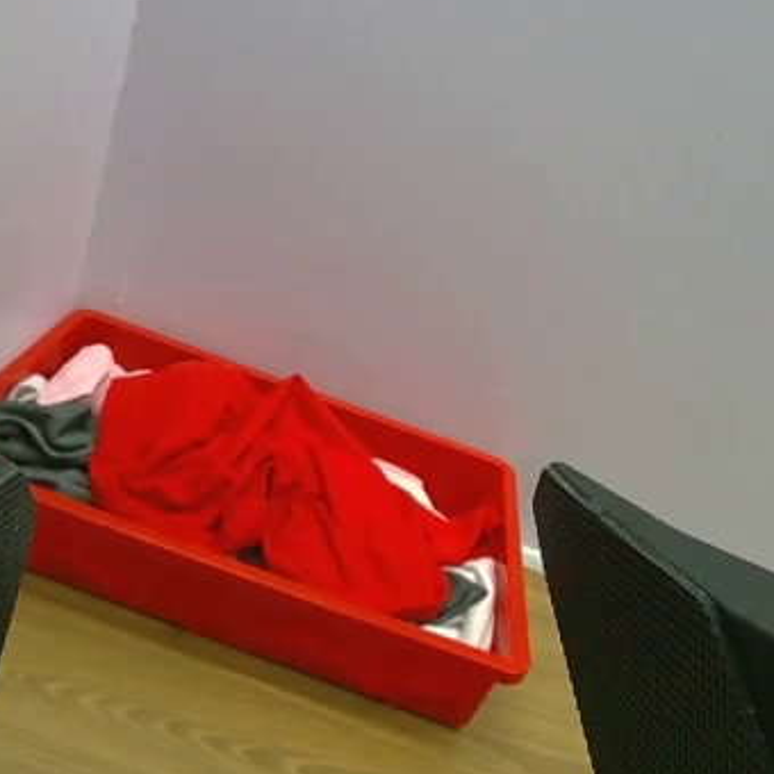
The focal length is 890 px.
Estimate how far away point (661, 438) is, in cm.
81.0
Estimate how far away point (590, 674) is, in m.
0.123
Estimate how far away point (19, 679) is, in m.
0.548
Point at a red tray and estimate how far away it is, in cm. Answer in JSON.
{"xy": [124, 563], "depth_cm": 60.5}
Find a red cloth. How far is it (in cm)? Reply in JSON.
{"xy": [226, 465], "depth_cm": 65.3}
